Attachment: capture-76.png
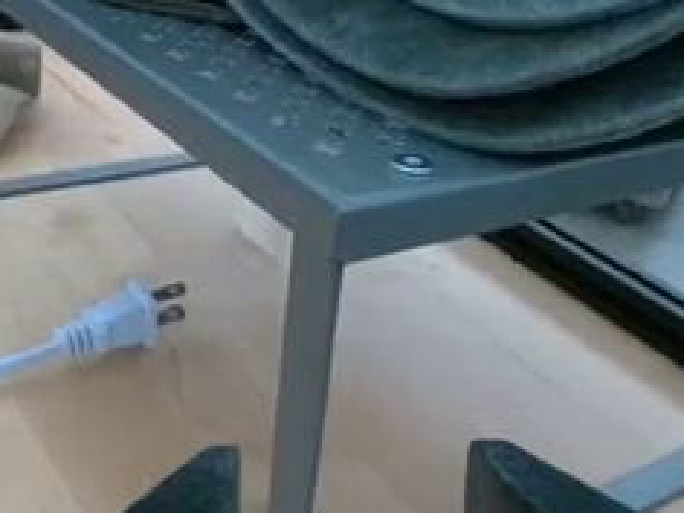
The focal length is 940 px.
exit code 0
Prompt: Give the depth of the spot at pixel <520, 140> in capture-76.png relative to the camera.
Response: The camera is 20.4 cm from the spot at pixel <520, 140> in capture-76.png.

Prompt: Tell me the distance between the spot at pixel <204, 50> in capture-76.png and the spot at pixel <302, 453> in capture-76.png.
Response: The distance is about 11.0 cm.

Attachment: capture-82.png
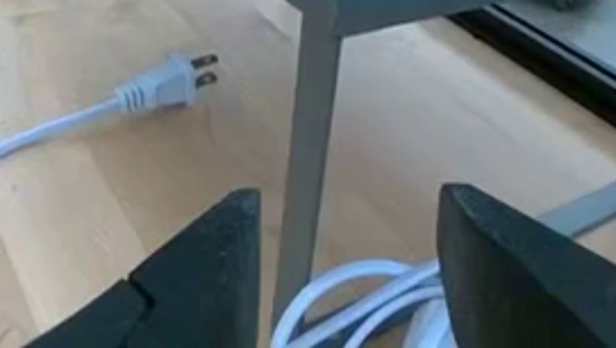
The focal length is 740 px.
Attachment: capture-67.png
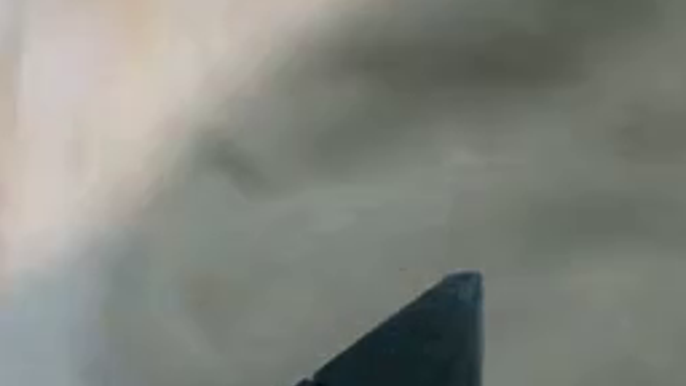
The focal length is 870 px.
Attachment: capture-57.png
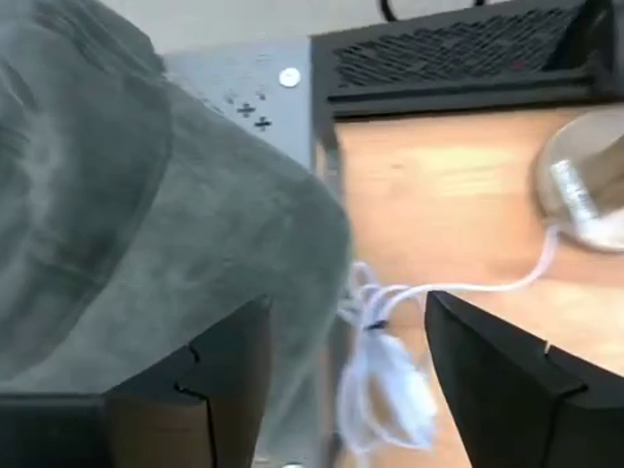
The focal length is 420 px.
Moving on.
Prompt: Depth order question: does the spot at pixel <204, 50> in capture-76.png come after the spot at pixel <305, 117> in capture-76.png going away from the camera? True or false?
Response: True.

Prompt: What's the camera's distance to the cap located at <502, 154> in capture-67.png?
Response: Maybe 20.5 cm.

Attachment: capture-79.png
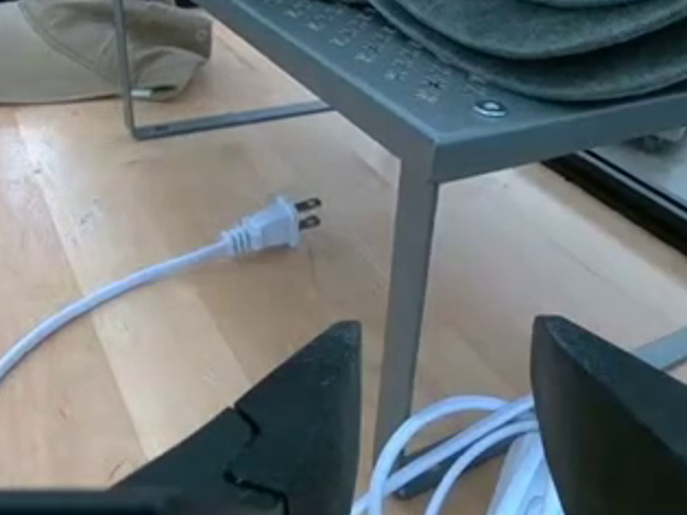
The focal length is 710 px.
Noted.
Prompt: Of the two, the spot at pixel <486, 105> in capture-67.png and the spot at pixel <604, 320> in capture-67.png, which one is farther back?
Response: I'd go with the spot at pixel <486, 105> in capture-67.png.

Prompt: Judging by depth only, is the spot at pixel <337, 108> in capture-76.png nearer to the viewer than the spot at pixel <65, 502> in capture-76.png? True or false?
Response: True.

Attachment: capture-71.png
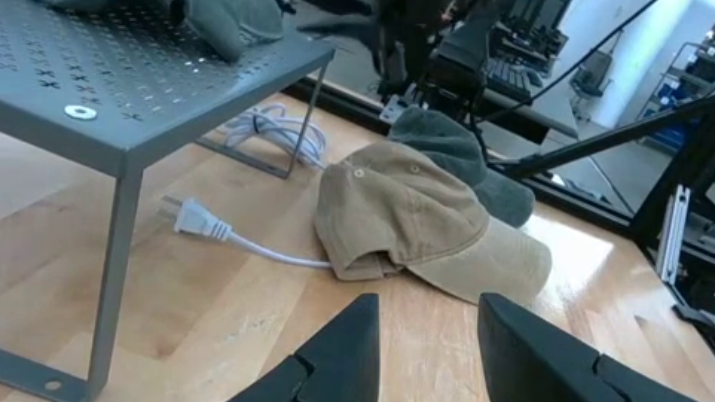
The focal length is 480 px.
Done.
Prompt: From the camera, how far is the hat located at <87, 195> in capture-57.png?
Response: It's 13.4 cm away.

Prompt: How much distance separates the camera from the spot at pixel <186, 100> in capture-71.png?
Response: Maybe 21.8 cm.

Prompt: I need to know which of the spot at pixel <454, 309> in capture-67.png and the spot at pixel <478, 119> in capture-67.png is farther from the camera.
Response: Farther: the spot at pixel <478, 119> in capture-67.png

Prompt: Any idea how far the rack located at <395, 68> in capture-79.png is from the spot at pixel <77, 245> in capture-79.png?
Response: 21.7 cm

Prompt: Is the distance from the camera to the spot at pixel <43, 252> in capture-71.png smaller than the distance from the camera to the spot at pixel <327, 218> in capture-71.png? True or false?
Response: True.

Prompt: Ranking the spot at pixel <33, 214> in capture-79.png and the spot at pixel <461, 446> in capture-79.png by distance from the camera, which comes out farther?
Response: The spot at pixel <33, 214> in capture-79.png is deeper.

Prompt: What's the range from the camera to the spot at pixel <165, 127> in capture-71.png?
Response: 19.0 cm, roughly.

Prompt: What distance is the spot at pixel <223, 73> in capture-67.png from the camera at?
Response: Depth: 30.0 cm.

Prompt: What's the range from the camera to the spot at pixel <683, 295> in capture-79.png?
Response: It's roughly 36.6 cm from the lens.

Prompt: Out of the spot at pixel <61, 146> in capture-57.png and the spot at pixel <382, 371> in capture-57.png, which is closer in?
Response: That's the spot at pixel <61, 146> in capture-57.png.

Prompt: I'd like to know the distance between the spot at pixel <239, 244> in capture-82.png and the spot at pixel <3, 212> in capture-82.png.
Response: Close to 23.6 cm.

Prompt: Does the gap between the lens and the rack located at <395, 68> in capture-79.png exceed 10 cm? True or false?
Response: True.

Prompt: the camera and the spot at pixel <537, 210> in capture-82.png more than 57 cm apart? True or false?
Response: False.

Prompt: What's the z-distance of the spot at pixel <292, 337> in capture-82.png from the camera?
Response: Estimated at 23.7 cm.

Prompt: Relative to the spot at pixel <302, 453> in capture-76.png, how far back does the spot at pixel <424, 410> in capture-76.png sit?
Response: The spot at pixel <424, 410> in capture-76.png is farther by 15.2 cm.

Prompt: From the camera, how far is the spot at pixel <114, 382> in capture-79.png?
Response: I'd say 28.4 cm.

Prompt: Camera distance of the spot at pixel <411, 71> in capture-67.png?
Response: The depth is 22.3 cm.

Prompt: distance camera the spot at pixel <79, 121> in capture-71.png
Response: 16.8 cm, roughly.

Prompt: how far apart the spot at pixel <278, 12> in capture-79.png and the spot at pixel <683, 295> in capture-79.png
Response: That's roughly 25.8 cm.

